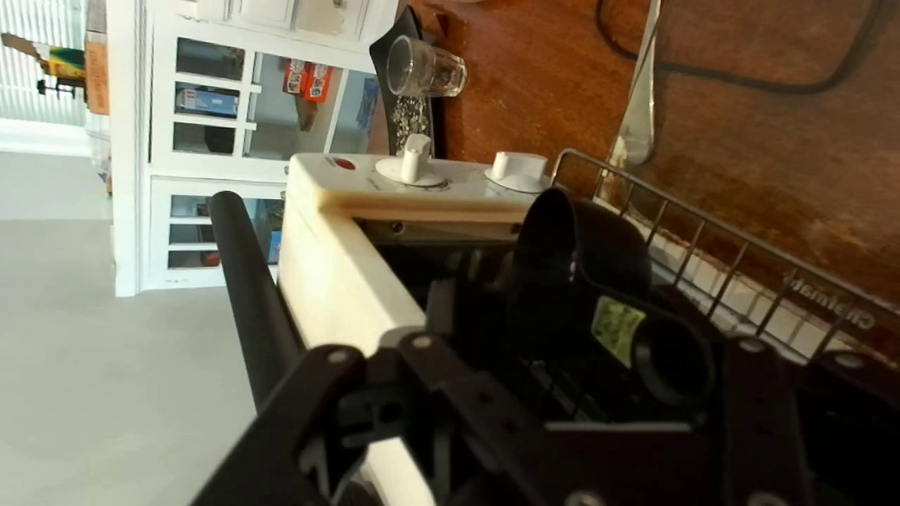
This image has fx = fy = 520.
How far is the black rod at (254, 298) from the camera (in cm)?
25.5
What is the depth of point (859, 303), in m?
0.23
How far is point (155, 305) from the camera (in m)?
1.77
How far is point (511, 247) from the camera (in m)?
0.27
